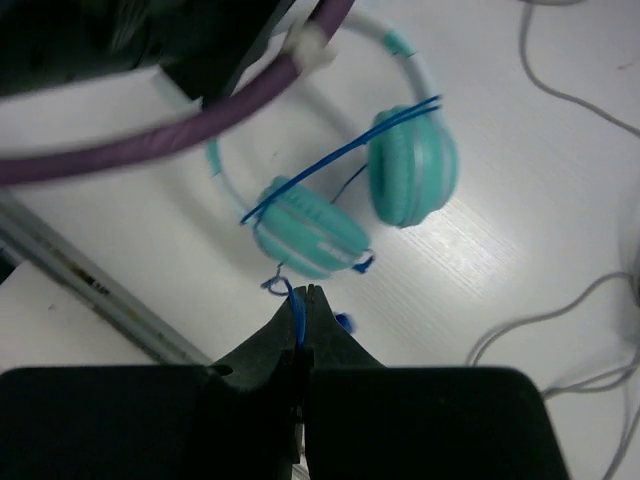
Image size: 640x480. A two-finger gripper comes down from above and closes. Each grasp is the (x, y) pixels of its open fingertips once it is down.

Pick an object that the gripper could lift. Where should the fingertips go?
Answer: [[366, 177], [460, 138]]

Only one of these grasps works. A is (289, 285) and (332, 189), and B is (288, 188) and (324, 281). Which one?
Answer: A

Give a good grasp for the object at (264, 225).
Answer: [[268, 274], [338, 193]]

